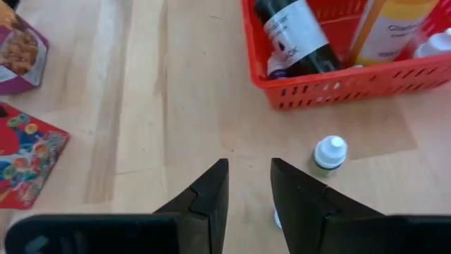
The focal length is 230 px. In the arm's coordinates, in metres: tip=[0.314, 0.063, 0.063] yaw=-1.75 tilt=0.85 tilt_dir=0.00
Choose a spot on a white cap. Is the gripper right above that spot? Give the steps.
White cap: at (331, 150)
Spot straight below the gripper: (260, 194)
Gap right in the picture: about 0.046 m
Gap up in the picture: about 0.016 m
Picture right, in the arm's axes = (cos(yaw), sin(yaw)) = (cos(-1.75), sin(-1.75)) = (-0.178, -0.984)
Picture up, in the arm's axes = (-sin(yaw), cos(yaw)) = (0.984, -0.178)
Move = gap right * picture right + gap up * picture up = 0.046 * (-0.178, -0.984) + 0.016 * (0.984, -0.178) = (0.008, -0.048) m
New position = tip + move = (0.314, 0.063) + (0.008, -0.048) = (0.322, 0.015) m
Distance to move = sqrt(0.008^2 + (-0.048)^2) = 0.049 m
Lined up (within 0.02 m)? 0.049 >= 0.02, so no
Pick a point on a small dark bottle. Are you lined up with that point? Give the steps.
Small dark bottle: at (292, 27)
Spot straight below the gripper: (260, 194)
Gap right in the picture: about 0.035 m
Gap up in the picture: about 0.107 m
Picture right, in the arm's axes = (cos(yaw), sin(yaw)) = (cos(-1.75), sin(-1.75)) = (-0.178, -0.984)
Picture up, in the arm's axes = (-sin(yaw), cos(yaw)) = (0.984, -0.178)
Move = gap right * picture right + gap up * picture up = 0.035 * (-0.178, -0.984) + 0.107 * (0.984, -0.178) = (0.099, -0.053) m
New position = tip + move = (0.314, 0.063) + (0.099, -0.053) = (0.413, 0.010) m
Distance to move = sqrt(0.099^2 + (-0.053)^2) = 0.112 m
Lined up (within 0.02 m)? 0.112 >= 0.02, so no
